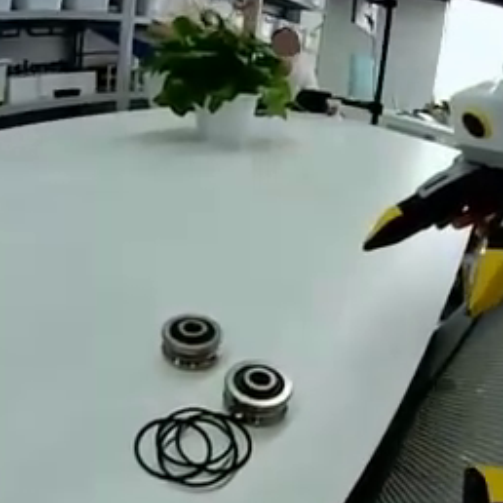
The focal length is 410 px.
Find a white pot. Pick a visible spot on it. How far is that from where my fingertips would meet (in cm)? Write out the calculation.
Where the fingertips would meet: pixel (256, 479), depth ≈ 11.6 cm
White pot: pixel (227, 127), depth ≈ 91.4 cm
Ahead = object depth − fingertip depth = 91.4 − 11.6 = 79.8 cm
Right of the fingertips ≈ -4.5 cm
Down from the fingertips ≈ -43.0 cm
Straight-line distance = √(ahead² + right² + down²) = √(79.8² + (-4.5)² + (-43.0)²) = 90.8 cm
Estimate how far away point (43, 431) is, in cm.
21.1
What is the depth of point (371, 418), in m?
0.25
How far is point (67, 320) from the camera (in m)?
0.30
